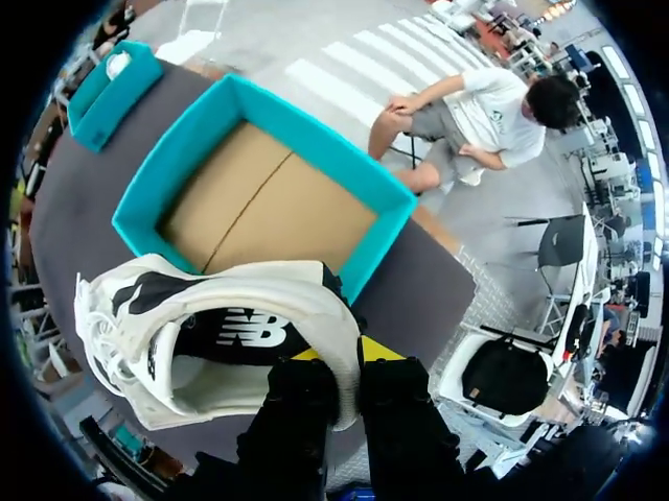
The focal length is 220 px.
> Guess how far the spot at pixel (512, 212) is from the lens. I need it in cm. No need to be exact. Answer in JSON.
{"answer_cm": 159}
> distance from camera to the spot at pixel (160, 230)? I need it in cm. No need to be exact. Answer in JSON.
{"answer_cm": 32}
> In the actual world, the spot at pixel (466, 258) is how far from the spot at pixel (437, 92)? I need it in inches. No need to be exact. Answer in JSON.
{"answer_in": 45}
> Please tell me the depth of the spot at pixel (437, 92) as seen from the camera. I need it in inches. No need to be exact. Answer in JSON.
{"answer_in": 26}
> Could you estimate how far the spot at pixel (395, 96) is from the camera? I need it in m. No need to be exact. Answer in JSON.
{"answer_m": 0.71}
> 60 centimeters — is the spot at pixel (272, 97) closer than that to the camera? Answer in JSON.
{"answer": true}
